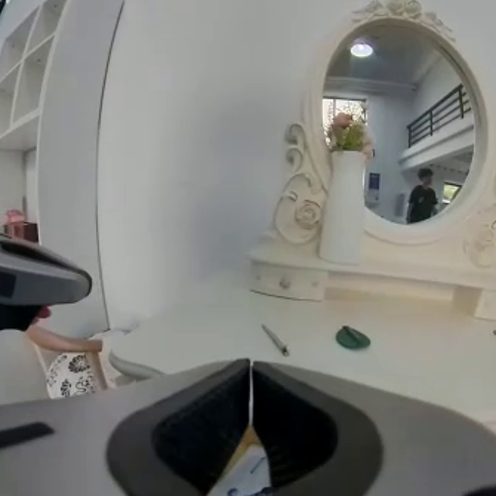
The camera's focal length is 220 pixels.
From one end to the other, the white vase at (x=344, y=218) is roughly 9.4 in.
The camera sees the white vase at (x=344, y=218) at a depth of 17.9 in.
